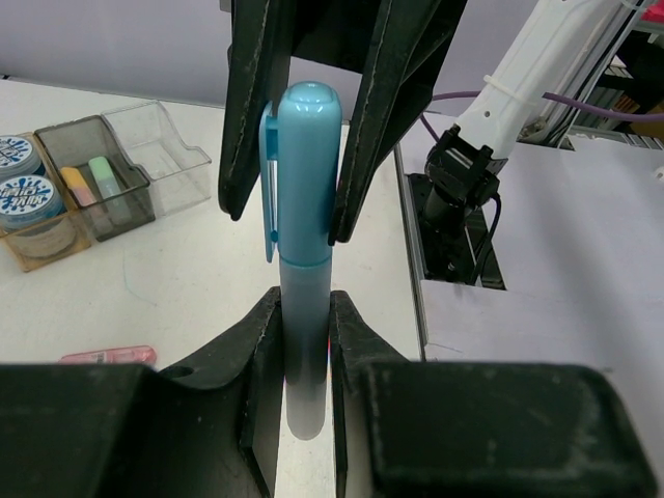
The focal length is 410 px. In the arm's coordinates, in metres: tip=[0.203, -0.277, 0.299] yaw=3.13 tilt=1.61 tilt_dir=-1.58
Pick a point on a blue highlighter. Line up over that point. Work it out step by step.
Blue highlighter: pixel (298, 139)
Where the gripper would land: (309, 298)
Error right in the image: about -0.009 m
Error up in the image: about -0.008 m (measured in the arm's xy plane; from this camera angle, the point appears above the landing spot)
Image right, in the arm's axes = (cos(yaw), sin(yaw)) = (cos(3.13), sin(3.13)) = (-1.000, 0.012)
Image up, in the arm's axes = (-sin(yaw), cos(yaw)) = (-0.012, -1.000)
Move = error right * image right + error up * image up = -0.009 * (-1.000, 0.012) + (-0.008) * (-0.012, -1.000) = (0.009, 0.008) m
New position = tip + move = (0.203, -0.277) + (0.009, 0.008) = (0.212, -0.269) m
Distance to move = sqrt(0.009^2 + 0.008^2) = 0.012 m
Already lined up (within 0.02 m)? 0.012 < 0.02, so yes
